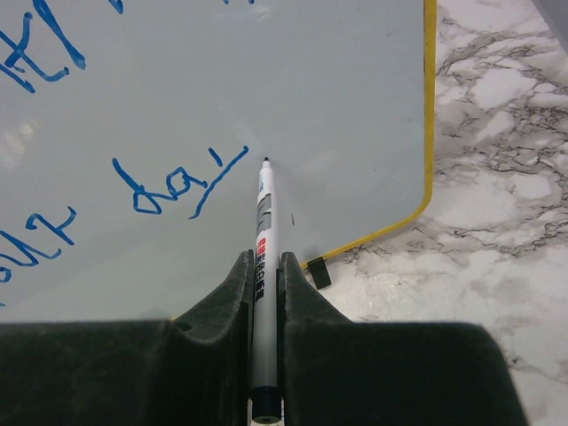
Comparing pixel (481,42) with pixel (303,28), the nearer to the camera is pixel (303,28).
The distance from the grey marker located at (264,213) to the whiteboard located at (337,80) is 77 millimetres.
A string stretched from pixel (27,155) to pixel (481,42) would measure 395 millimetres.
